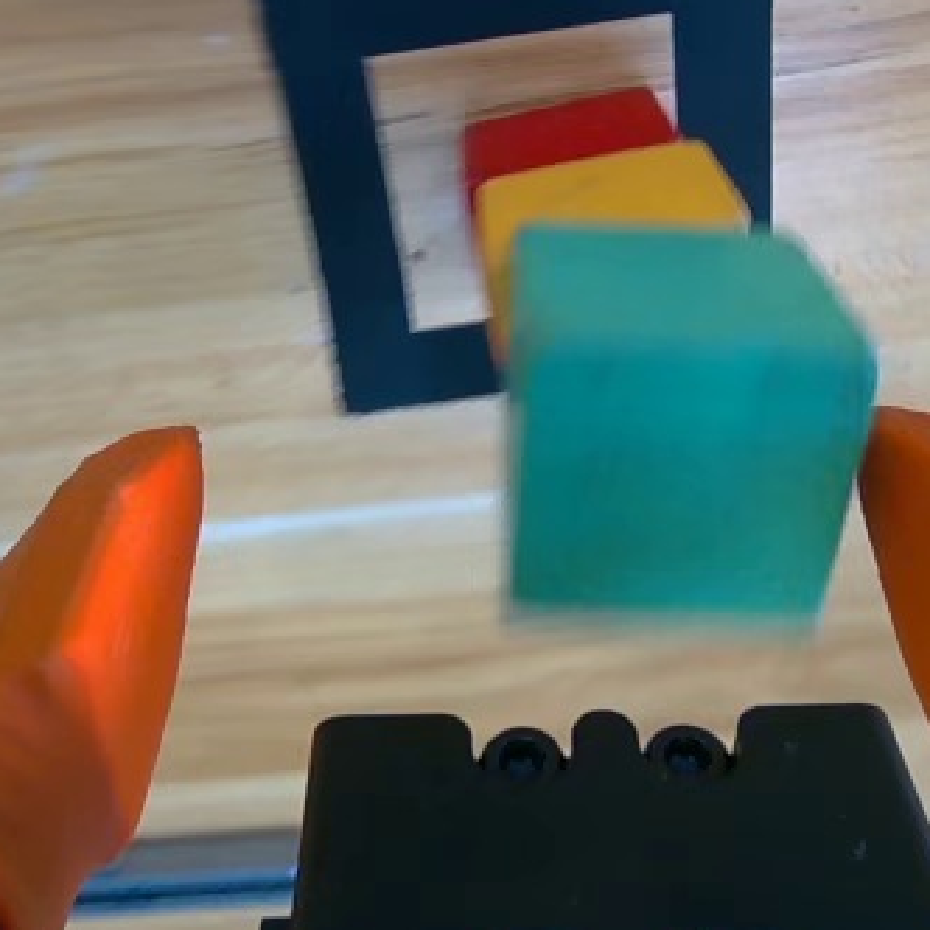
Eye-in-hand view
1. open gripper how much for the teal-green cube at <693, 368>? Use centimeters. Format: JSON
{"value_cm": 4.1}
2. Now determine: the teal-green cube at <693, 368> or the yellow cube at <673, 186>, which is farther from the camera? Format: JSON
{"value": "yellow cube"}
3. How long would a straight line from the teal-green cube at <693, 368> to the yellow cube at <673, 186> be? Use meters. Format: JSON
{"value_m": 0.063}
